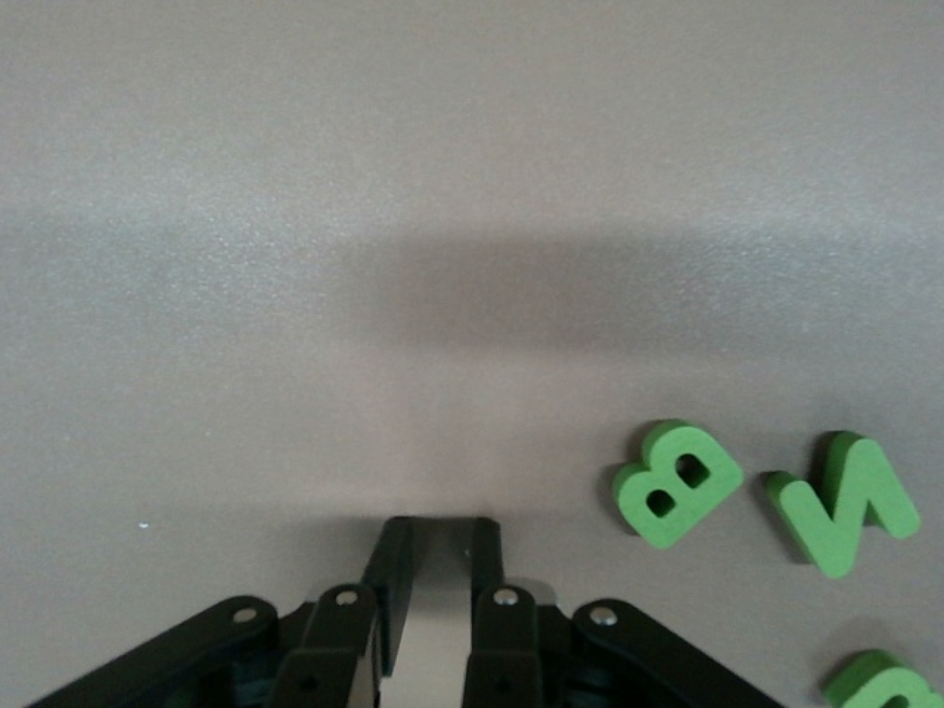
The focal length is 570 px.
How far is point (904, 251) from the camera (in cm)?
14.9
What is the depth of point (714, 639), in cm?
16.6
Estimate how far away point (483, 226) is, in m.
0.146
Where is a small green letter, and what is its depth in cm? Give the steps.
Location: (664, 493)
Endpoints: (629, 523), (713, 440)
Span in the image = √((713 - 629)² + (523 - 440)²) = 118 px
Real span ≈ 3.1 cm
Distance from the camera = focal length · real span / span in the image = 570 · 3.1 / 118 = 15.0 cm
